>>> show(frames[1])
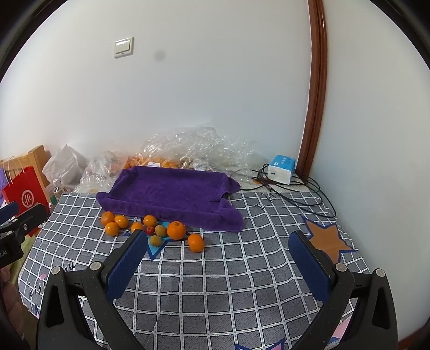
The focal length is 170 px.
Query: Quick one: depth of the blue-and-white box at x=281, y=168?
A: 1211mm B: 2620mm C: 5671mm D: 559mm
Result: D
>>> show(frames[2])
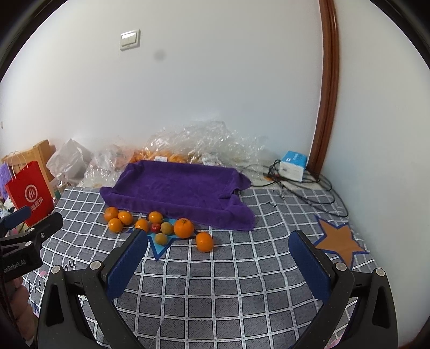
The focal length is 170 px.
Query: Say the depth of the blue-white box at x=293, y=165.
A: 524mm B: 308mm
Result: A
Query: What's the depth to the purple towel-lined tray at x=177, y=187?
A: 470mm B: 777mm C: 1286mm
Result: A
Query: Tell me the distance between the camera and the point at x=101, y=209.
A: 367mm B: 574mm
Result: A
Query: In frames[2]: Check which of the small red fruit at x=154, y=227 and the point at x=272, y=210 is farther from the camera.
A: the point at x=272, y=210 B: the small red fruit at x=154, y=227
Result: A
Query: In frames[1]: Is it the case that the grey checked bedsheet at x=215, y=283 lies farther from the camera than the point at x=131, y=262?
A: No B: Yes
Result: B
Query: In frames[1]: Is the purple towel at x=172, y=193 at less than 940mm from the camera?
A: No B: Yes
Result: B
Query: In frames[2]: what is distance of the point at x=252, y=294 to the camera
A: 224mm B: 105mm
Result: A
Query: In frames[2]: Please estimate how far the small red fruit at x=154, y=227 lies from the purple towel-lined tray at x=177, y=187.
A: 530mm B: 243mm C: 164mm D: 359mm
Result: C
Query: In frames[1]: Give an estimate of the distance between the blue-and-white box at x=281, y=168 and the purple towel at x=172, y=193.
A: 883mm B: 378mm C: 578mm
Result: B
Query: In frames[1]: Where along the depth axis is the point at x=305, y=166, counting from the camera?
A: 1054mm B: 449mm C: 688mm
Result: C
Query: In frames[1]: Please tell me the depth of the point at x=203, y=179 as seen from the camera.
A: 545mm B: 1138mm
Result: A
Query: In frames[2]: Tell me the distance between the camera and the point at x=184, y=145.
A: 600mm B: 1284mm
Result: A
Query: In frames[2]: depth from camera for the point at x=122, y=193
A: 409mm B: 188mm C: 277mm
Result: A
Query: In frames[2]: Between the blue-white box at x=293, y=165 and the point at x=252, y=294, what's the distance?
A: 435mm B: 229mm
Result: A
